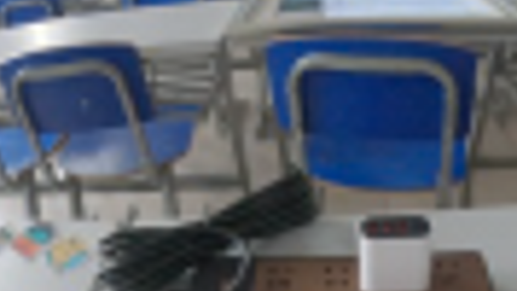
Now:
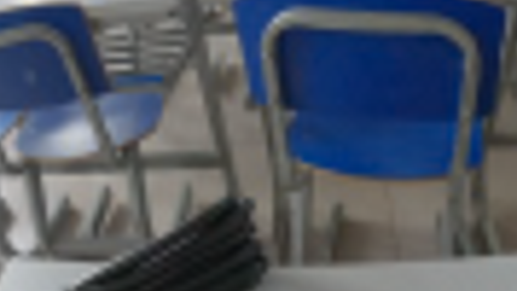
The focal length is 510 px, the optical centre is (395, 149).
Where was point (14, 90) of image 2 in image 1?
[68, 115]
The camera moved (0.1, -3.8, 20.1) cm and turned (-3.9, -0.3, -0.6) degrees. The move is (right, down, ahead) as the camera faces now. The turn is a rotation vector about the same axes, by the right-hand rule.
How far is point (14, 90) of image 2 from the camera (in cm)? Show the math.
Match in image 1: (68, 115)
Lens distortion: too large to triangulate
Depth by eye ≈ 74.9 cm
